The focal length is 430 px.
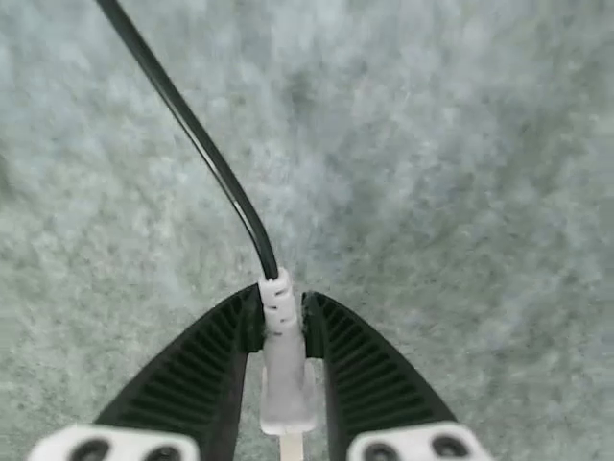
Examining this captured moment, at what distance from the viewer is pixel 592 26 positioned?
13.2cm

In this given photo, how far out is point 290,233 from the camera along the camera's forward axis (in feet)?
0.474

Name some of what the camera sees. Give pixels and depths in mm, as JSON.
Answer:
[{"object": "white plug", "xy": [283, 377], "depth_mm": 119}]

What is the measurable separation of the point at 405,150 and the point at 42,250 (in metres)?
0.122

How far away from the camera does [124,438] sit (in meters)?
0.072

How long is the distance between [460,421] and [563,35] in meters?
0.141

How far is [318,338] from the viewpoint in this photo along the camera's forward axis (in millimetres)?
114

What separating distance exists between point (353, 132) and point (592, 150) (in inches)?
3.12

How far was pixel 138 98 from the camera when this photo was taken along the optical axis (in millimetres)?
130

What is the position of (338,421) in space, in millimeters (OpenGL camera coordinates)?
(4, -37, -84)

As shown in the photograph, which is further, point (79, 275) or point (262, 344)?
point (79, 275)

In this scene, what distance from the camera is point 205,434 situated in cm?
7.7

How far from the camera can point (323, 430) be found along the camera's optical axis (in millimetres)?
169

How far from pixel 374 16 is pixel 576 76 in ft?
0.218

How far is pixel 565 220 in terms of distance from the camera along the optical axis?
14.9 centimetres

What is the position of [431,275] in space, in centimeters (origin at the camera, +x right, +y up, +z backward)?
(4.0, -1.5, -15.2)

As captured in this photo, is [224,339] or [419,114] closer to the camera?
[224,339]

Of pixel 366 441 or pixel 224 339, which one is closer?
pixel 366 441
